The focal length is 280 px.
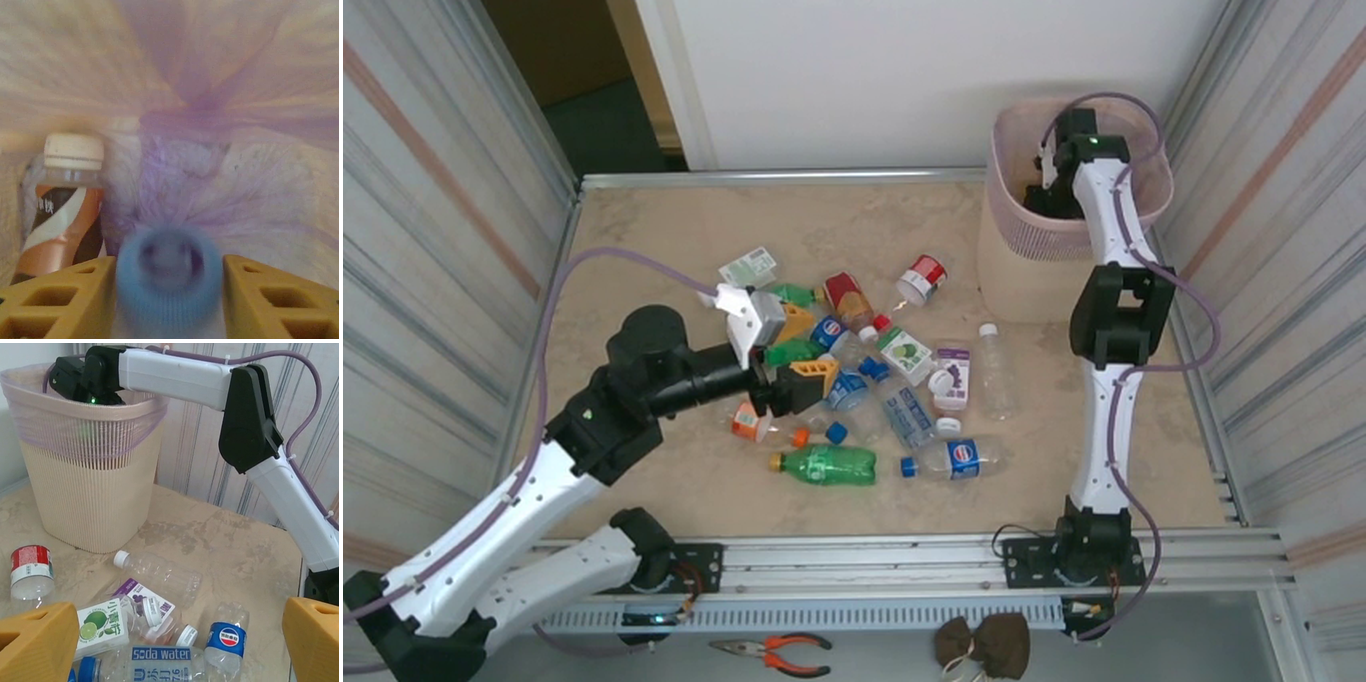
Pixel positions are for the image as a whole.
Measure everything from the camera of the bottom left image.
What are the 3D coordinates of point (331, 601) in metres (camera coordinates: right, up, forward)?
(0.248, -0.137, 0.414)

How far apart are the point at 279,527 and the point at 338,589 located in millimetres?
390

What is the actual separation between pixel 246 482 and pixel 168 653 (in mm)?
532

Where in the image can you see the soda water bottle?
(161, 661)

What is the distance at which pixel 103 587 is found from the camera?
0.498 meters

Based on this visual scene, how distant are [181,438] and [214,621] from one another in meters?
0.526

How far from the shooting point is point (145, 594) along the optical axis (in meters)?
0.445

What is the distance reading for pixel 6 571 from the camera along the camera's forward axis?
0.501m

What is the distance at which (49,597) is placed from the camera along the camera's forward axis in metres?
0.457

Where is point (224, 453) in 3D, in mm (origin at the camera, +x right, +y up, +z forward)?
(78, 83, 384)

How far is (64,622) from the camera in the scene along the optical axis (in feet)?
0.282

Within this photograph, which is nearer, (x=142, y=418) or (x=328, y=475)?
(x=142, y=418)

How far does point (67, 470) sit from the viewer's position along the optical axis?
1.479ft

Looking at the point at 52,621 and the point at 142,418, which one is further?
the point at 142,418

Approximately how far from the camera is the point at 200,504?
75.5 centimetres

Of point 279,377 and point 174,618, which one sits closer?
point 174,618

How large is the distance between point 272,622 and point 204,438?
492 mm

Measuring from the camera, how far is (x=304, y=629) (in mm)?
79
